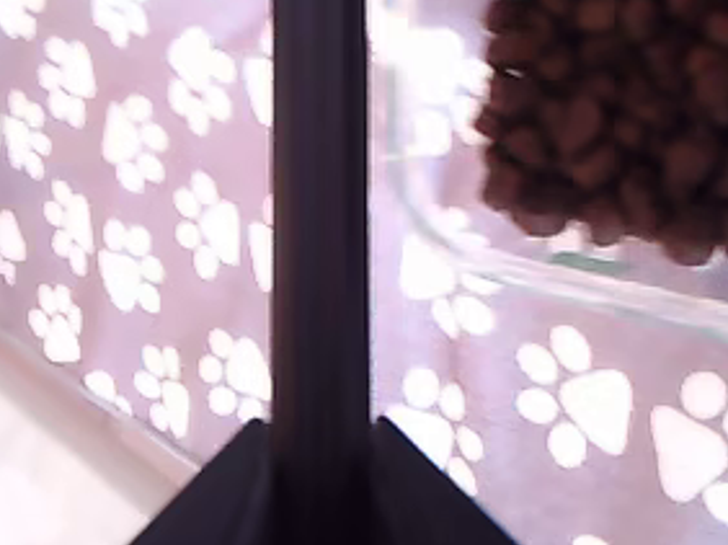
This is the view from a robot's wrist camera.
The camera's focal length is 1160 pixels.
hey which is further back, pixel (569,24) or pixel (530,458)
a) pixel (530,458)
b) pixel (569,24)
a) pixel (530,458)
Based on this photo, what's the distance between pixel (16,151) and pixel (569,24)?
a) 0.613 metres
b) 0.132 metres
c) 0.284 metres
c) 0.284 metres
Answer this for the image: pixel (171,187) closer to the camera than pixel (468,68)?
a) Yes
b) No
b) No
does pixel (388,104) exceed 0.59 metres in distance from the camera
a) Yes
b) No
b) No
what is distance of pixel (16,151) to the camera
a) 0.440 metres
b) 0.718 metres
a) 0.440 metres
